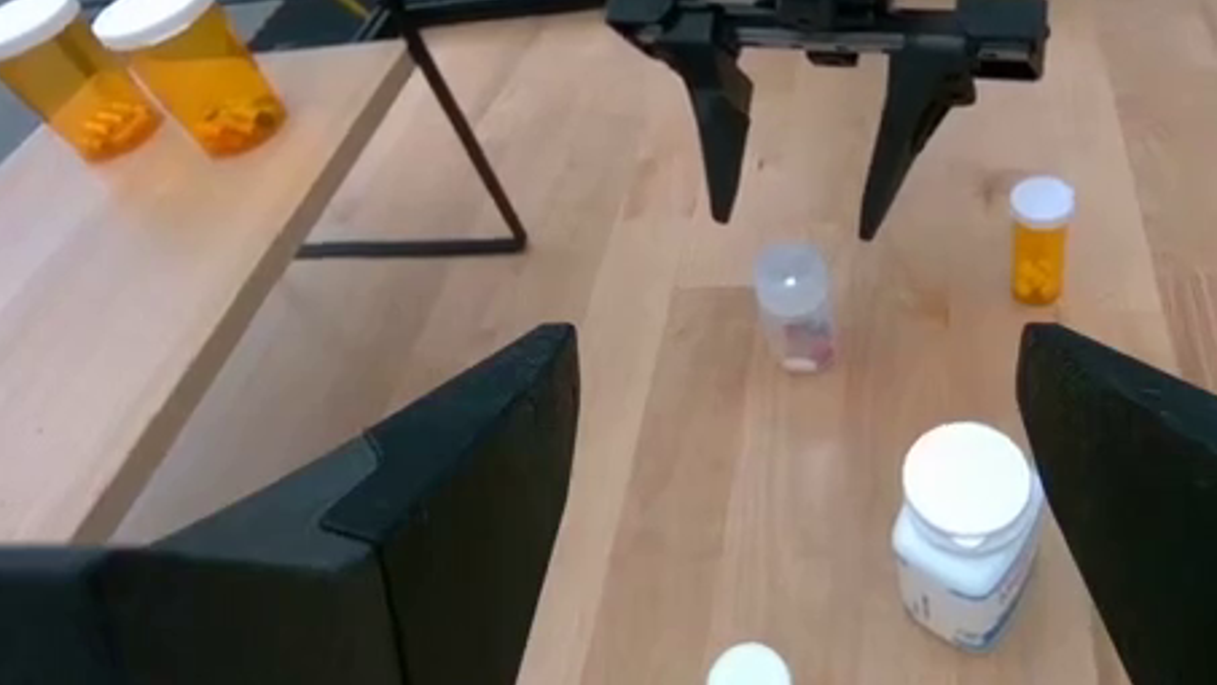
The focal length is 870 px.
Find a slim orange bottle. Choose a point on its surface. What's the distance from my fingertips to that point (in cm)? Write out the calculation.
Where the fingertips would meet: pixel (797, 367), depth ≈ 11.0 cm
Slim orange bottle: pixel (162, 22), depth ≈ 32.8 cm
Ahead = object depth - fingertip depth = 32.8 - 11.0 = 21.8 cm
Right of the fingertips ≈ -22.1 cm
Down from the fingertips ≈ -9.2 cm
Straight-line distance = √(ahead² + right² + down²) = √(21.8² + (-22.1)² + (-9.2)²) = 32.4 cm
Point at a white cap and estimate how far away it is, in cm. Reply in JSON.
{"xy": [30, 17], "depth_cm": 35.8}
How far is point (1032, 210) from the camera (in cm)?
36.7
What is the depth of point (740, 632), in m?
0.329
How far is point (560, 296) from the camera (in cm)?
47.2
